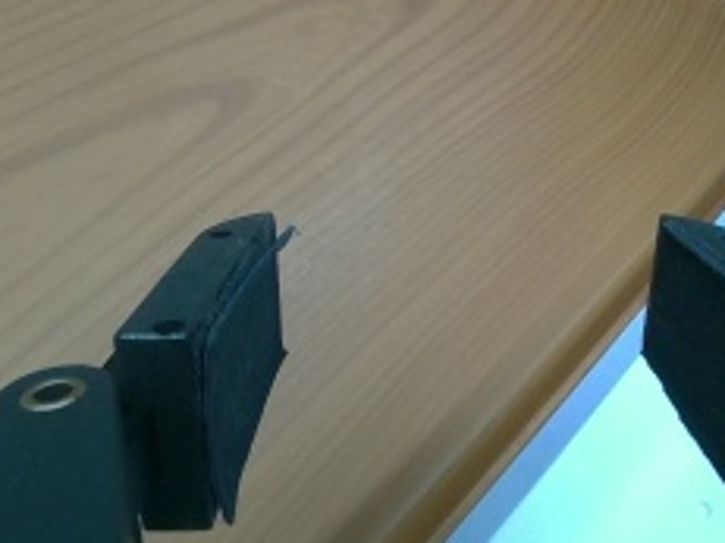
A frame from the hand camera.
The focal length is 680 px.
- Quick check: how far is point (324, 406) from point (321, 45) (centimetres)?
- around 11.3 centimeters
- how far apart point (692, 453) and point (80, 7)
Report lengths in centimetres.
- around 21.2 centimeters
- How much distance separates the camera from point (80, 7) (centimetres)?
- around 20.9 centimeters
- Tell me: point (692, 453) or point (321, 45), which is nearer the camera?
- point (692, 453)
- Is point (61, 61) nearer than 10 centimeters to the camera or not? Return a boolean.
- false
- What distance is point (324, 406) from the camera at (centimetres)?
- around 15.8 centimeters
